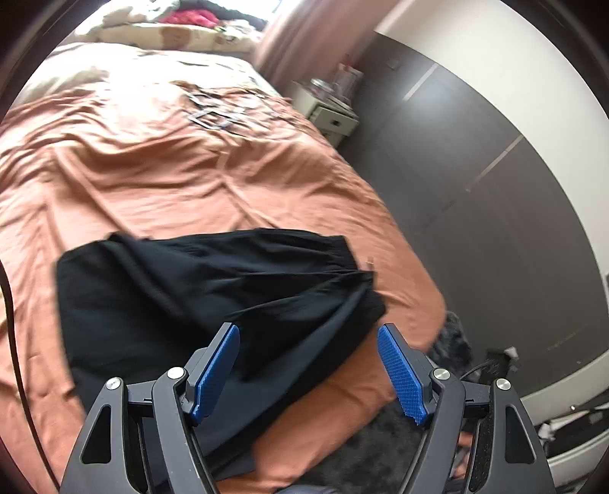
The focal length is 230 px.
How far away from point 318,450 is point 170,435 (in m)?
0.28

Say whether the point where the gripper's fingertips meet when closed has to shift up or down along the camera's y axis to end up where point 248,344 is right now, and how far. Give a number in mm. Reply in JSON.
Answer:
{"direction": "down", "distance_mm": 60}

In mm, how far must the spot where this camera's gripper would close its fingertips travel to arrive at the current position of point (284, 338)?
162

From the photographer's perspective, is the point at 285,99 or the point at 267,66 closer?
the point at 285,99

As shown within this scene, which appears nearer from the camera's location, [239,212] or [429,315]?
[239,212]

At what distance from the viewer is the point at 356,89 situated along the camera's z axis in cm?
134.9

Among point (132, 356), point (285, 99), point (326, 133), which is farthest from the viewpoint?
point (326, 133)

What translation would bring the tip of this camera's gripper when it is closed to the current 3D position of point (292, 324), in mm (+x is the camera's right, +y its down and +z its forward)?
(-16, 43, 157)

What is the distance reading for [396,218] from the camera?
1466 mm

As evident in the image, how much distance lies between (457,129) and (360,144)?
28.21 inches

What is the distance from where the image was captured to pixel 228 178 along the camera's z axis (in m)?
0.42

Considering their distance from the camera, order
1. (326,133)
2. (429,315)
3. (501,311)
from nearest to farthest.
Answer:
(429,315), (501,311), (326,133)

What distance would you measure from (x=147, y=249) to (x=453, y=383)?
30.2 cm

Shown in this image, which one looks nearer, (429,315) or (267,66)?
(429,315)

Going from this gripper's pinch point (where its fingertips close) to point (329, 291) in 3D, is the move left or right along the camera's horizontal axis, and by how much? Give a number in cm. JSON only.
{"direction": "right", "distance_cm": 3.6}

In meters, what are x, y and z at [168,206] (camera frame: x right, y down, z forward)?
(-0.227, -0.094, 0.331)

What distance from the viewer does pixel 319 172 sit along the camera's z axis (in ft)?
1.86

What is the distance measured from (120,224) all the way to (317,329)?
332 millimetres

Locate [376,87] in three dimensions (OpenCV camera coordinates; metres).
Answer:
(0.500, -1.254, 1.256)

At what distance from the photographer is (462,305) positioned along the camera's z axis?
4.076ft

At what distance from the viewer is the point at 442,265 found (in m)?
1.30

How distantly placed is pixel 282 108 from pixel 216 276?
2.368 ft

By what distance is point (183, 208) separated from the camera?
0.35 metres

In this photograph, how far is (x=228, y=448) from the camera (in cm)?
17.9

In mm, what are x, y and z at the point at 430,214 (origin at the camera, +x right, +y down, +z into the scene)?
(776, -303, 1289)

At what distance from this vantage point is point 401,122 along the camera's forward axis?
123.2cm

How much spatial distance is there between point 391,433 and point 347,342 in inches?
29.85
